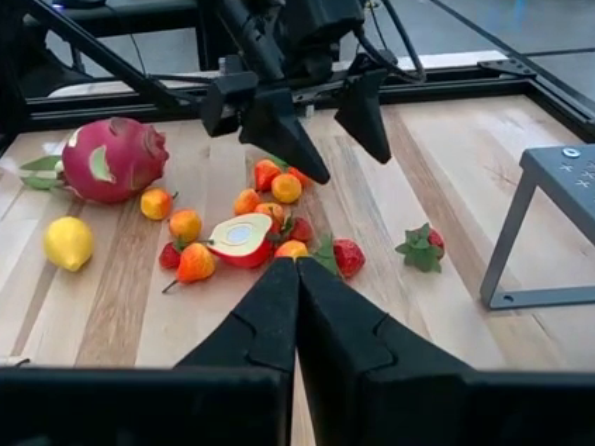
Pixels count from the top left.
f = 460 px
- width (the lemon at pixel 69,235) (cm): 4.1
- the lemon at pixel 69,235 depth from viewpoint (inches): 15.9
